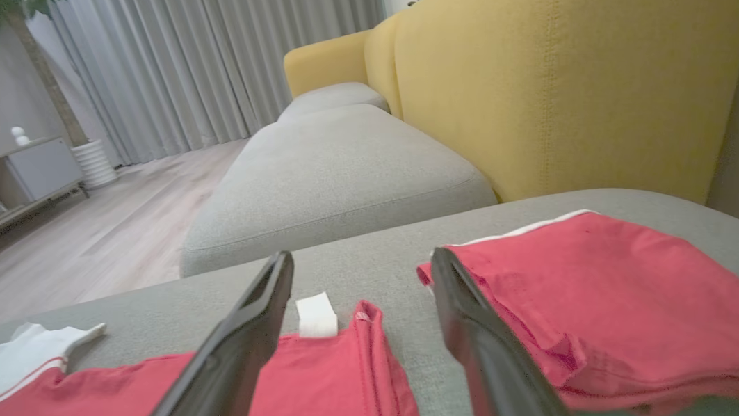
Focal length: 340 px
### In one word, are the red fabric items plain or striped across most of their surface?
Plain

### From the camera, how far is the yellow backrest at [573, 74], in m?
It's 0.45 m away.

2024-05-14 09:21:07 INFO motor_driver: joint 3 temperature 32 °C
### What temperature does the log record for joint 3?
32 °C

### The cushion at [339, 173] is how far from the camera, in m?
It's 0.63 m away.

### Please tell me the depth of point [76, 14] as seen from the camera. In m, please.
I'd estimate 2.96 m.

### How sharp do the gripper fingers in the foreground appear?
The gripper fingers appear somewhat blurred.

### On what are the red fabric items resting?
A grey sofa seat

